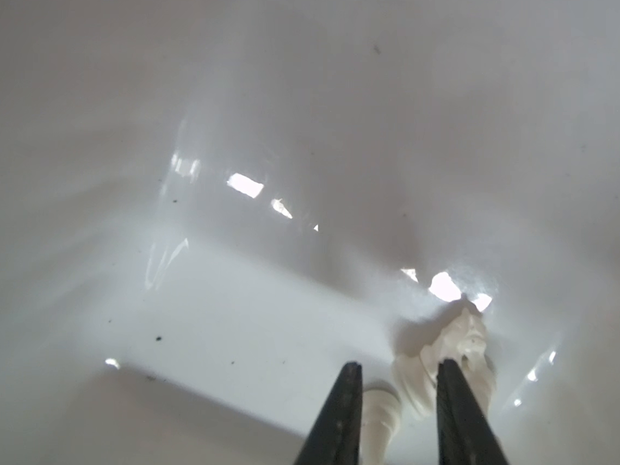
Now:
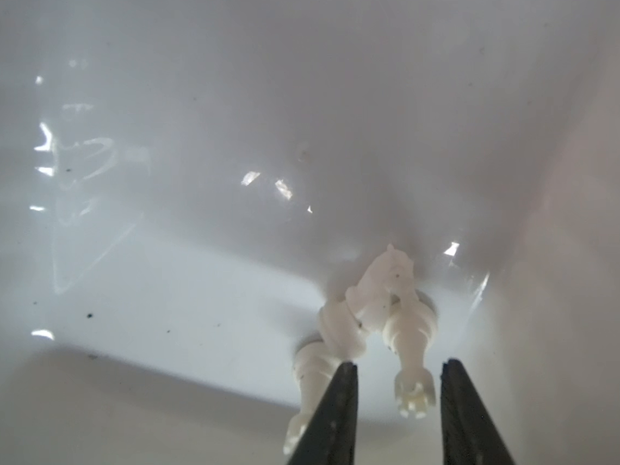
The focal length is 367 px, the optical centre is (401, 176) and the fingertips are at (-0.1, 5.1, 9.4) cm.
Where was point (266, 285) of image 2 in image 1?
[338, 329]
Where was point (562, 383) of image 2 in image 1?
out of view
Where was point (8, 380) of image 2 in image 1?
[73, 398]
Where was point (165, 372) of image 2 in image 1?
[219, 402]
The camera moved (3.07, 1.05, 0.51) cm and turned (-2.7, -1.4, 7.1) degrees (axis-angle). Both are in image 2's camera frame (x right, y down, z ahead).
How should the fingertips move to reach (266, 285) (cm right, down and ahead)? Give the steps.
Same point in image 1: (338, 329)
Lens distortion: small
With the camera's turn undone = (338, 329) rotated by (2.7, 1.4, -7.1) degrees = (366, 315)
Shift in x = 366 - 266 = 100 px
Pixels from centre = 366 - 401 = -35 px
Depth = (focal length × move right - pixels from centre × move ahead) / shift = (367 × 3.07 - (-35) × 0.51) / 100 = (1126.69 - (-17.85)) / 100 = 1144.54 / 100 = 11.4 cm
Right of the camera ≈ -4.2 cm
Down from the camera ≈ 3.2 cm
Offset = (right, down, depth) - fingertips = (-4.2, 3.2, 11.4) - (-0.1, 5.1, 9.4) = (-4.1, -1.9, 2.0) cm
Is that point where the fingertips would close? no
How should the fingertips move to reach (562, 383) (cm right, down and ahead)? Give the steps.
Same point in image 1: out of view, so can't triangulate
Depth by eye ≈ 9.1 cm
Right of the camera ≈ 4.0 cm
Down from the camera ≈ 4.8 cm
Offset = (right, down, depth) - fingertips = (4.0, 4.8, 9.1) - (-0.1, 5.1, 9.4) = (4.1, -0.3, -0.3) cm
Is that point where the fingertips would close? maybe
